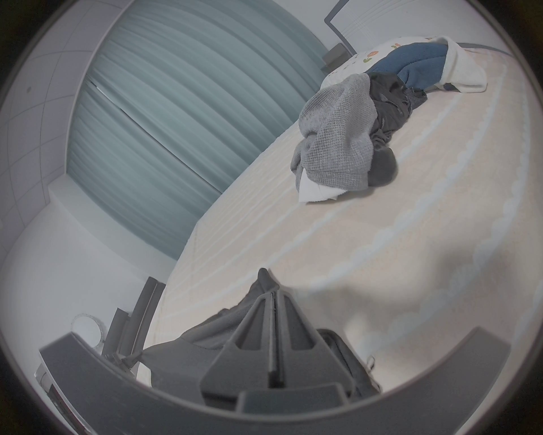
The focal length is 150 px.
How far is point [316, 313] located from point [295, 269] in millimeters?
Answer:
66 mm.
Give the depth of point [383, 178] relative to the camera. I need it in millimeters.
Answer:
151 mm.
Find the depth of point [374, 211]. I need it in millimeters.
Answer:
150 mm.
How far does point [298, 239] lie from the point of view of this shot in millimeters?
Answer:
220 mm.
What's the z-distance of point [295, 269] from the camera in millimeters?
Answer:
189 mm.
